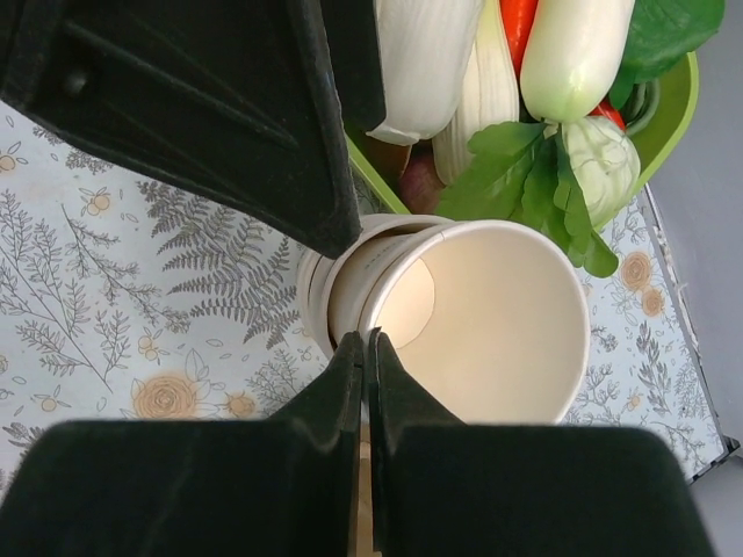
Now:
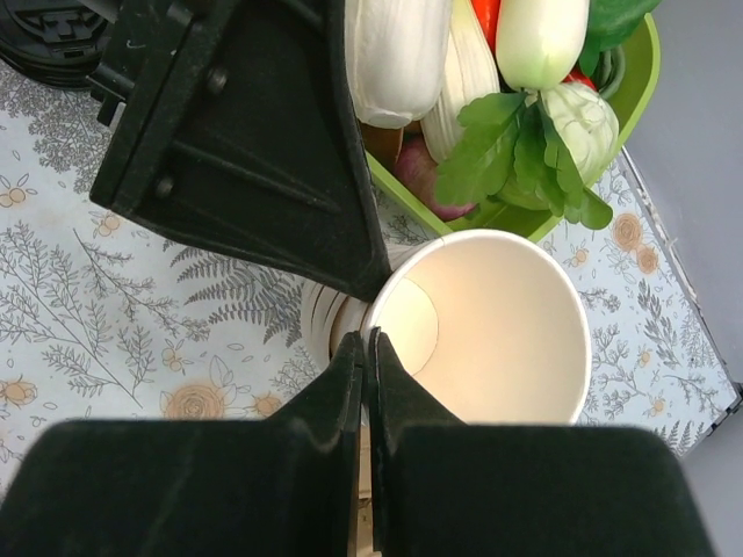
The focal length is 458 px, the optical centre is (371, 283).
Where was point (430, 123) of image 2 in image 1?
[441, 142]
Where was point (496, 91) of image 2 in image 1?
[514, 118]
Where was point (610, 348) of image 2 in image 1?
[599, 388]
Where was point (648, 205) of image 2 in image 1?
[662, 245]
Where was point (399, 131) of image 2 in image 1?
[407, 148]
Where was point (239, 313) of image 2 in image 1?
[222, 309]
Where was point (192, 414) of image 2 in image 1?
[162, 405]
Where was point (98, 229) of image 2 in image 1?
[86, 207]
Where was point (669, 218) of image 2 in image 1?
[682, 261]
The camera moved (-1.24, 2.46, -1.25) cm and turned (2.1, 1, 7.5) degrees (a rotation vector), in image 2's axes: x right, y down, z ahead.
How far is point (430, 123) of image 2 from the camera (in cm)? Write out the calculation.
Same point in image 1: (441, 142)
Lens distortion: small
Without the rotation = (441, 142) rotated by (-2.1, -1, -7.5) degrees = (415, 153)
Parallax in y = 153 - 123 = 30 px
Pixels from centre = 153 - 283 = -130 px
Depth = (focal length × move down - pixels from centre × move ahead) / parallax = (458 × 2.46 - (-130) × (-1.25)) / 30 = (1126.68 - 162.5) / 30 = 964.18 / 30 = 32.1 cm
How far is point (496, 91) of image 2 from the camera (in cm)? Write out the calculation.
Same point in image 1: (514, 118)
Lens distortion: small
Without the rotation = (514, 118) rotated by (-2.1, -1, -7.5) degrees = (482, 121)
Parallax in y = 121 - 91 = 30 px
Pixels from centre = 121 - 283 = -162 px
Depth = (focal length × move down - pixels from centre × move ahead) / parallax = (458 × 2.46 - (-162) × (-1.25)) / 30 = (1126.68 - 202.5) / 30 = 924.18 / 30 = 30.8 cm
